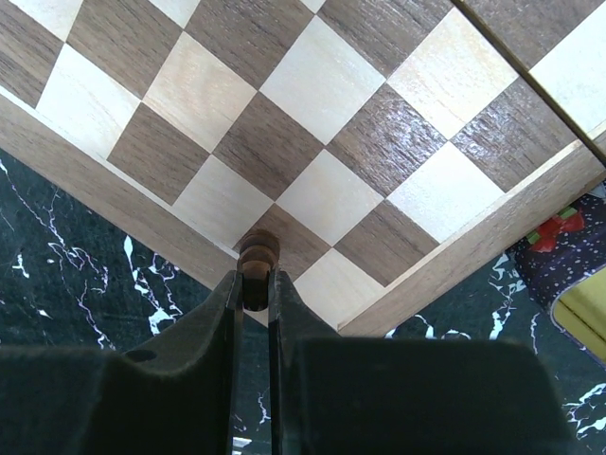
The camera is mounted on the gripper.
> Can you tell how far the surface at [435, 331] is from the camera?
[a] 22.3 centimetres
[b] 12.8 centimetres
[a] 22.3 centimetres
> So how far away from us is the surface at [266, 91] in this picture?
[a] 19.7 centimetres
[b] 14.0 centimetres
[b] 14.0 centimetres
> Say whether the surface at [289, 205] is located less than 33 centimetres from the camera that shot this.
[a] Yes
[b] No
[a] Yes
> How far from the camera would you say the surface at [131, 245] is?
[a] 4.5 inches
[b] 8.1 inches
[b] 8.1 inches
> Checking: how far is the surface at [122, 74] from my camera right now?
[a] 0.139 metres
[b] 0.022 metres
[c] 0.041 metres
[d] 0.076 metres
[a] 0.139 metres
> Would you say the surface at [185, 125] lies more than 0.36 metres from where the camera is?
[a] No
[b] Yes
[a] No
